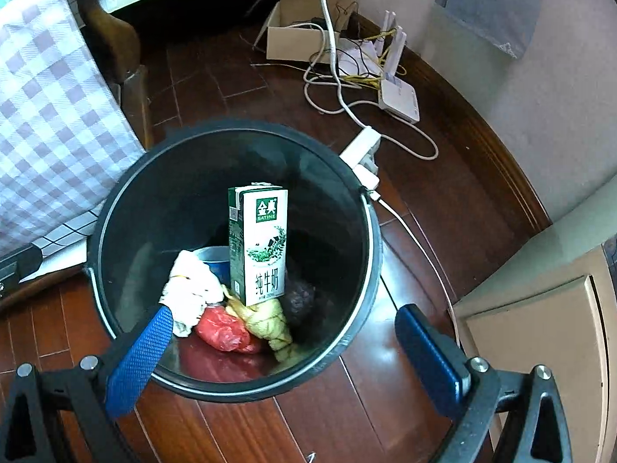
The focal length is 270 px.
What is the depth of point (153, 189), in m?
0.245
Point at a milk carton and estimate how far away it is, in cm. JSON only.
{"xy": [257, 206], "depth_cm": 28.0}
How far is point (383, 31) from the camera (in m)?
0.624
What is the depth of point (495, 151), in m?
0.485
